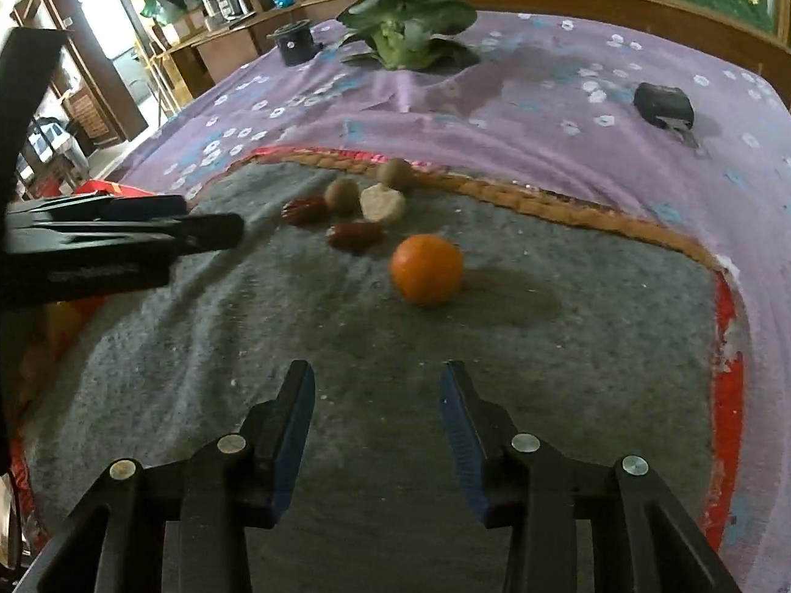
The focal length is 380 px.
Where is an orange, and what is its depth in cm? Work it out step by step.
Location: (427, 263)
Opposite edges: (390, 270), (463, 270)
Apparent size = 463 - 390 = 73 px
Actual size ≈ 3.3 cm
Depth = focal length × actual size / apparent size = 380 × 3.3 / 73 = 17.2 cm
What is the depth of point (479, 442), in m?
0.077
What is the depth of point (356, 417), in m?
0.157
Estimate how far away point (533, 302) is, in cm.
16.9
